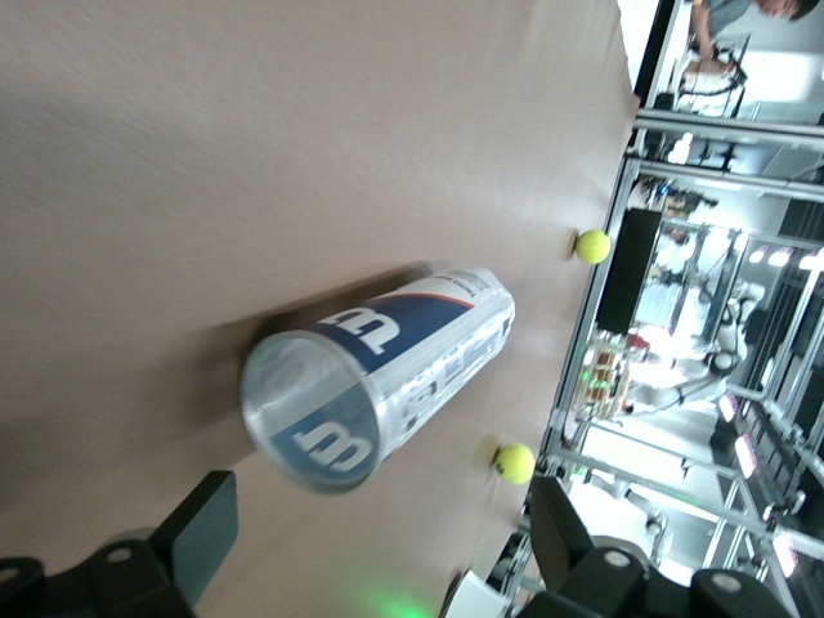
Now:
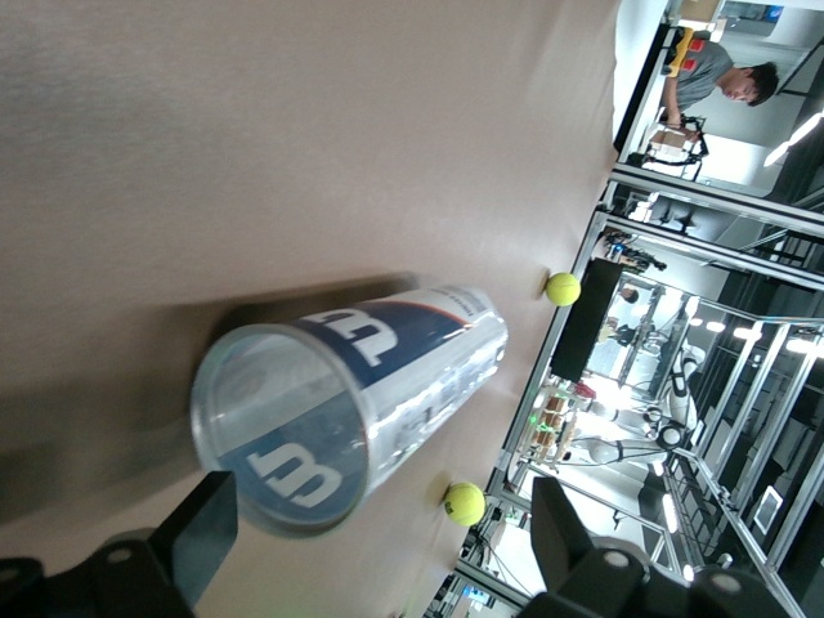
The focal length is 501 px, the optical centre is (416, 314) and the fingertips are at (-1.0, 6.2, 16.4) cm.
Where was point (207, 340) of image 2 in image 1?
[248, 348]
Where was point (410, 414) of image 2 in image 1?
[415, 389]
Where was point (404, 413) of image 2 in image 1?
[409, 389]
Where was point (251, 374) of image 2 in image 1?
[291, 367]
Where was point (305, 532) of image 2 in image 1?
[342, 490]
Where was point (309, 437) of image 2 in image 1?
[343, 414]
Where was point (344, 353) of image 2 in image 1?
[352, 347]
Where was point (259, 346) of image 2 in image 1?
[290, 347]
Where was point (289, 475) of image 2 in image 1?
[328, 447]
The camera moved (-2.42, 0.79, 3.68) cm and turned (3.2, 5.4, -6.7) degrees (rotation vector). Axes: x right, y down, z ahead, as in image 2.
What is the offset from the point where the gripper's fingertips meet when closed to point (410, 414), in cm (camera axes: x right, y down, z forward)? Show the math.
Same point in image 1: (415, 389)
Lens distortion: small
Without the rotation = (415, 389) rotated by (-3.2, -5.4, 6.7) degrees = (357, 415)
Shift in x = 357 - 410 = -53 px
Pixels from centre = 357 - 416 = -59 px
Depth = (focal length * move right - pixels from centre * move ahead) / shift = (501 * (-2.42) - (-59) * 3.68) / (-53) = (-1212.42 - (-217.12)) / (-53) = -995.3 / (-53) = 18.8 cm
Right of the camera = (x - centre x) * depth / focal length = (410 - 416) * 18.8 / 501 = -0.2 cm
Down from the camera = (y - centre y) * depth / focal length = (414 - 314) * 18.8 / 501 = 3.8 cm
From the fingertips = (right, down, depth) - fingertips = (-0.2, 3.8, 18.8) - (-1.0, 6.2, 16.4) = (0.8, -2.4, 2.4) cm
Between the fingers? no
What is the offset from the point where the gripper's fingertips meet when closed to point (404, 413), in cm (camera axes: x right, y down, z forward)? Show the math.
Same point in image 1: (409, 389)
Lens distortion: small
Without the rotation = (409, 389) rotated by (-3.2, -5.4, 6.7) degrees = (351, 414)
Shift in x = 351 - 404 = -53 px
Pixels from centre = 351 - 416 = -65 px
Depth = (focal length * move right - pixels from centre * move ahead) / shift = (501 * (-2.42) - (-65) * 3.68) / (-53) = (-1212.42 - (-239.2)) / (-53) = -973.22 / (-53) = 18.4 cm
Right of the camera = (x - centre x) * depth / focal length = (404 - 416) * 18.4 / 501 = -0.4 cm
Down from the camera = (y - centre y) * depth / focal length = (413 - 314) * 18.4 / 501 = 3.6 cm
From the fingertips = (right, down, depth) - fingertips = (-0.4, 3.6, 18.4) - (-1.0, 6.2, 16.4) = (0.6, -2.6, 2.0) cm
Between the fingers? no
